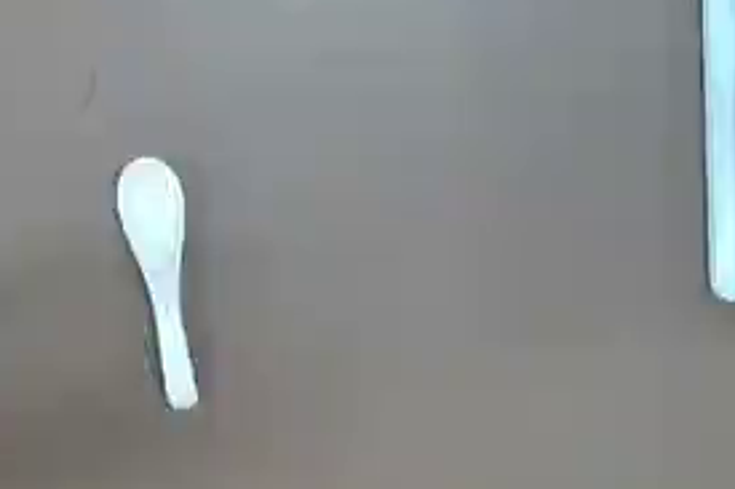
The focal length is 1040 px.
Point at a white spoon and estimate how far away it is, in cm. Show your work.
Pixel: (151, 193)
Edge pixels: (147, 158), (163, 387)
Size in pixels = sqrt((163 - 147)^2 + (387 - 158)^2) = 230 px
Real size ≈ 13.3 cm
Depth = focal length * real size / size in pixels = 1040 * 13.3 / 230 = 60.1 cm
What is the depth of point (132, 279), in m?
0.595
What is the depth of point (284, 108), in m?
0.580
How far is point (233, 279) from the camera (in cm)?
59.6
